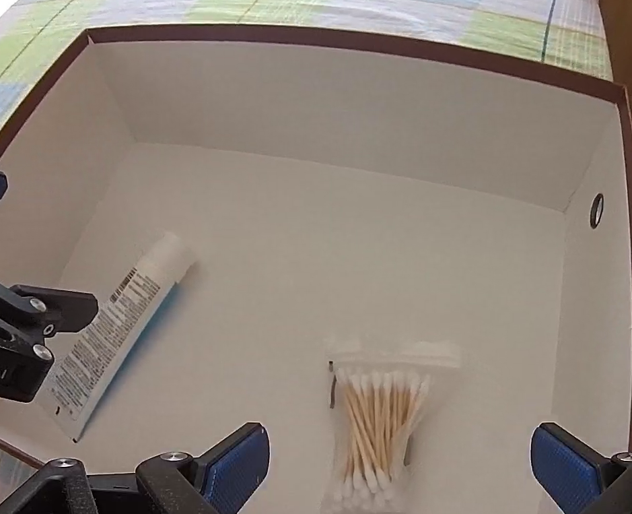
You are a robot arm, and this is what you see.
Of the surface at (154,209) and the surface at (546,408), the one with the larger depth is the surface at (154,209).
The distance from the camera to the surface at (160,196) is 360 millimetres.
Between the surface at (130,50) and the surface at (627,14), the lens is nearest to the surface at (130,50).
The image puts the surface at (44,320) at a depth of 165 millimetres.
